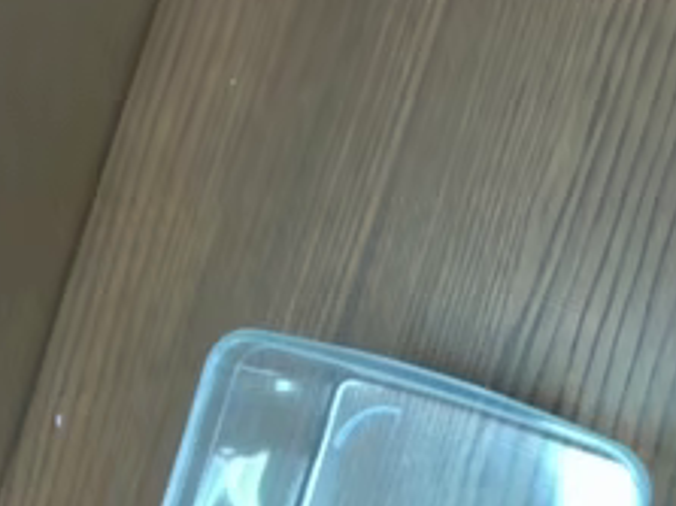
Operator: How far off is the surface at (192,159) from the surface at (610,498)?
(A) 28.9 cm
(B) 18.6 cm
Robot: A
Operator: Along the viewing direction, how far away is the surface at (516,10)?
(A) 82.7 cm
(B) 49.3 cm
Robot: B
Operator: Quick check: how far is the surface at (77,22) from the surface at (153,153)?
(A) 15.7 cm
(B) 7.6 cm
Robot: B
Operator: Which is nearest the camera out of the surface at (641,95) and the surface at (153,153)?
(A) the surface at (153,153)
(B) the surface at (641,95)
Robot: B
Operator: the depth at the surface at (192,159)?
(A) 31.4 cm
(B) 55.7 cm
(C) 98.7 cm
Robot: B
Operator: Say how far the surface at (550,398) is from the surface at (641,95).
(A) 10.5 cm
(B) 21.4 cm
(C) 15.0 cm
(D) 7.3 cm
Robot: C
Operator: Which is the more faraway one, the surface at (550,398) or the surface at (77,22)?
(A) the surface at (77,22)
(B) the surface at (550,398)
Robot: A
